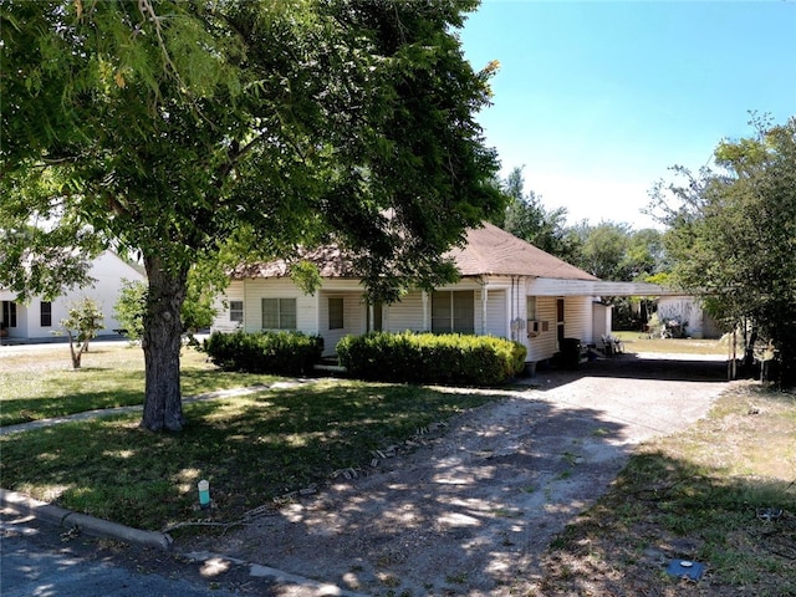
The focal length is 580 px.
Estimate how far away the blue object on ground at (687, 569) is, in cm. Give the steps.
Endpoints: (667, 565), (703, 572)
Real size ≈ 26.8 cm
Apparent size = √((703 − 667)² + (572 − 565)²) = 37 px
Depth = focal length × real size ÷ apparent size = 580 × 26.8 ÷ 37 = 420.1 cm
